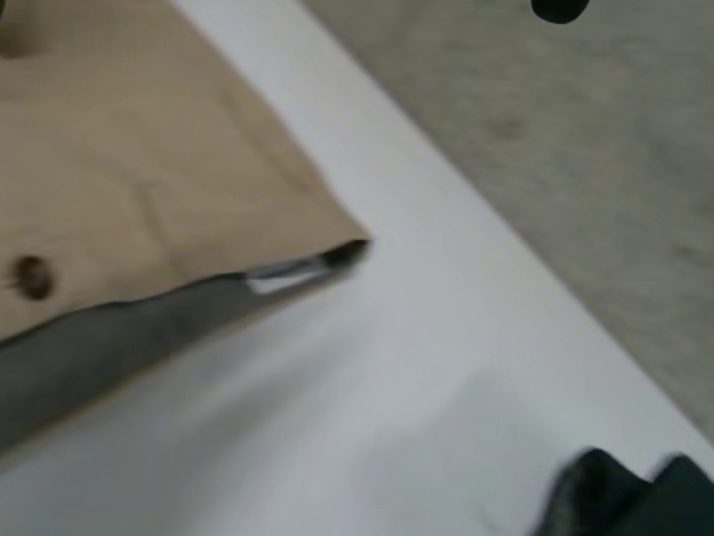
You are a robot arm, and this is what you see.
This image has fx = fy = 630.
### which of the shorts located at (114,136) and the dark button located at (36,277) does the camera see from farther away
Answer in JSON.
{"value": "shorts"}

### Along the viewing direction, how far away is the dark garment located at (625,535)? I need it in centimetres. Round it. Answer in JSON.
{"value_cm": 29}

